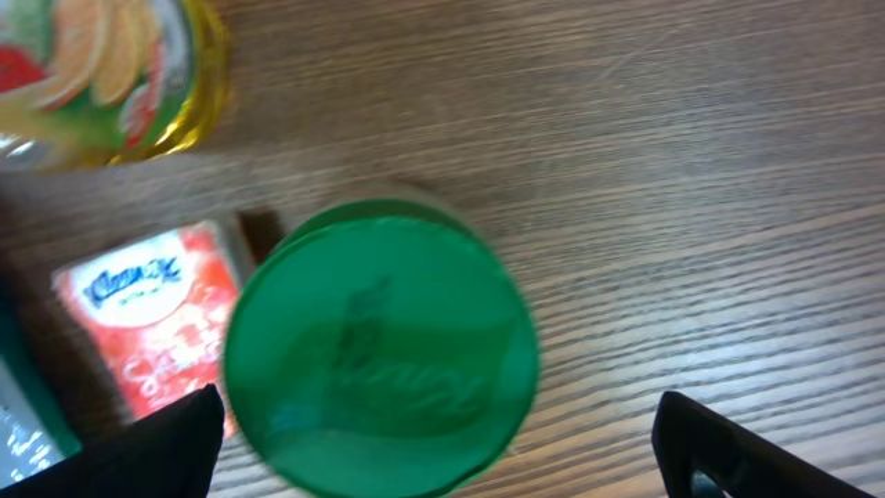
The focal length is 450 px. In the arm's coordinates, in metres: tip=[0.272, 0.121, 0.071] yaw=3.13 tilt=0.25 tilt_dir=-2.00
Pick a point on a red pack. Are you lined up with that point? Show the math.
Red pack: at (148, 295)
Going straight down, the gripper lands at: (437, 412)
Gap right in the image ≈ -0.086 m
Gap up in the image ≈ 0.010 m
Image right, in the arm's axes = (cos(yaw), sin(yaw)) = (cos(3.13), sin(3.13)) = (-1.000, 0.012)
Image up, in the arm's axes = (-sin(yaw), cos(yaw)) = (-0.012, -1.000)
Move = gap right × image right + gap up × image up = -0.086 × (-1.000, 0.012) + 0.010 × (-0.012, -1.000) = (0.086, -0.011) m
Goal = tip + move = (0.272, 0.121) + (0.086, -0.011) = (0.358, 0.110) m
Length of the move = √(0.086² + (-0.011)²) = 0.087 m
Lined up (within 0.02 m)? 0.087 ≥ 0.02, so no
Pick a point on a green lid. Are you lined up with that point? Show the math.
Green lid: at (382, 352)
Going straight down, the gripper lands at: (437, 412)
Gap right in the image ≈ -0.011 m
Gap up in the image ≈ 0.014 m
Image right, in the arm's axes = (cos(yaw), sin(yaw)) = (cos(3.13), sin(3.13)) = (-1.000, 0.012)
Image up, in the arm's axes = (-sin(yaw), cos(yaw)) = (-0.012, -1.000)
Move = gap right × image right + gap up × image up = -0.011 × (-1.000, 0.012) + 0.014 × (-0.012, -1.000) = (0.011, -0.014) m
Goal = tip + move = (0.272, 0.121) + (0.011, -0.014) = (0.283, 0.107) m
Length of the move = √(0.011² + (-0.014)²) = 0.018 m
Lined up (within 0.02 m)? 0.018 < 0.02, so yes
